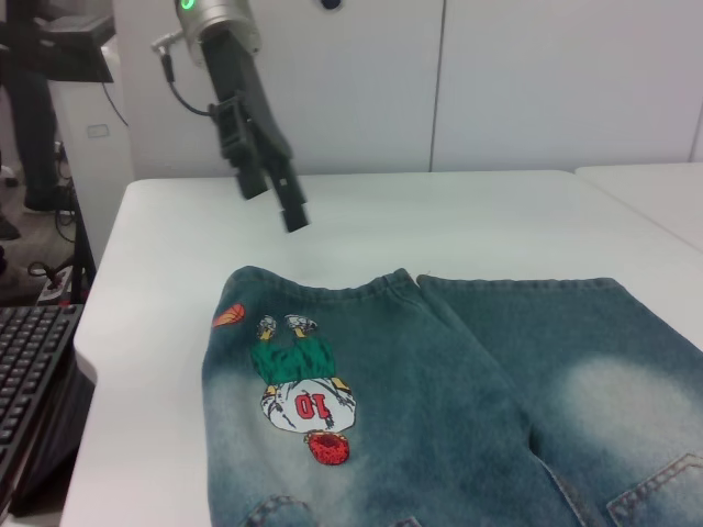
Depth to point (433, 477), please. A rough figure will do. Tell me briefly. 38cm or so.
So which is further, point (408, 155) or point (434, 273)? Answer in a sentence. Point (408, 155) is the more distant one.
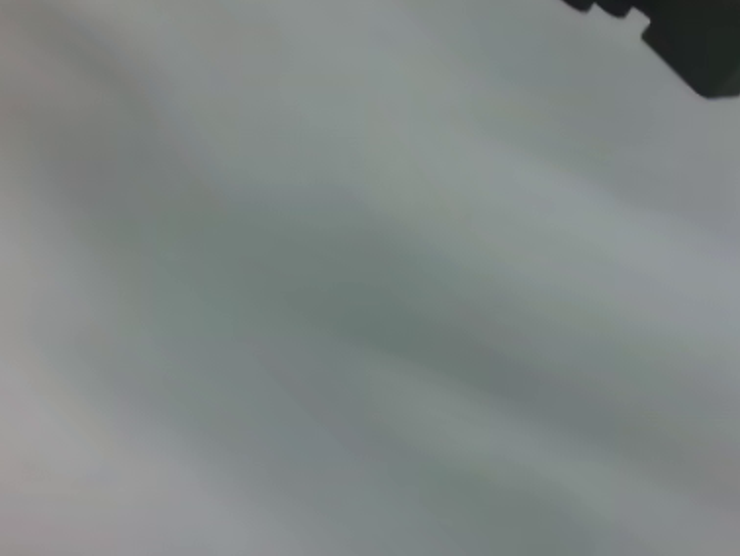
Depth to point (75, 421), please. A rough figure will do. Tell me briefly. 30cm or so.
So which is further, point (443, 445) or point (482, 145)? Answer in a sentence. Point (482, 145) is the more distant one.
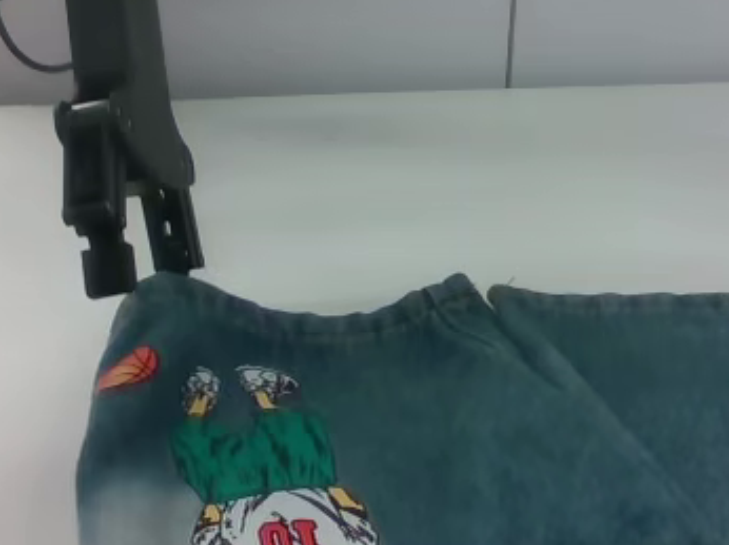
Depth to point (582, 203), please. A rough figure will do. Tell me briefly. 70cm or so.
So which is further, point (717, 219) or point (508, 527)? Answer in a sentence. Point (717, 219) is the more distant one.
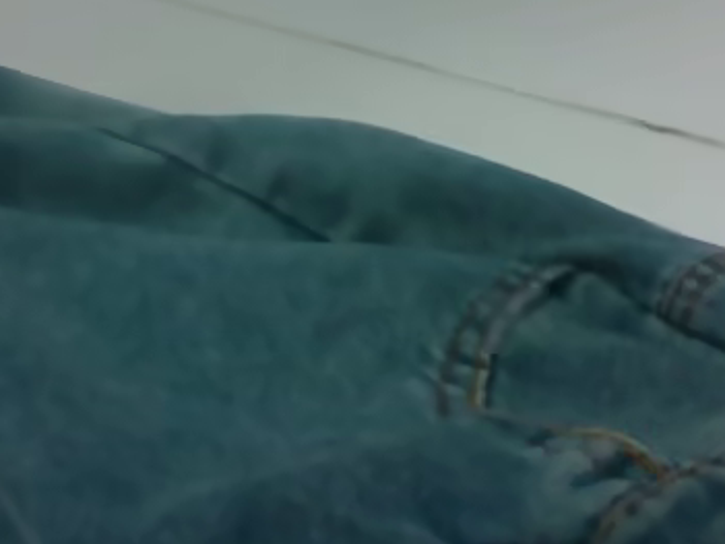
Depth to point (135, 143), please. A rough figure will do. Tell me briefly. 35cm or so.
So which is further, point (110, 13) or point (474, 489)? Answer in a sentence. Point (110, 13) is the more distant one.
